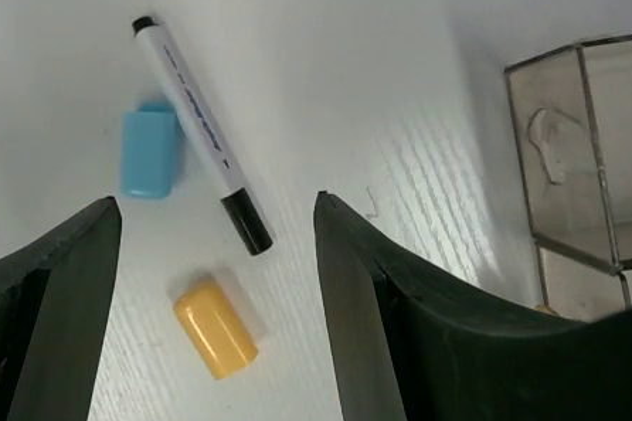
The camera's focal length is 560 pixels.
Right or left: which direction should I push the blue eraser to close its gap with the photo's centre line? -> right
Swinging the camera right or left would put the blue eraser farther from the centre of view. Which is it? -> right
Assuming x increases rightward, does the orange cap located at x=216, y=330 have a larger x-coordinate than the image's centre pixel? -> no
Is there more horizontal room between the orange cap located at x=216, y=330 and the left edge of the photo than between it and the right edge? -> no
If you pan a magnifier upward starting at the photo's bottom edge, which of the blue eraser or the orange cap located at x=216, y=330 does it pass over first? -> the orange cap
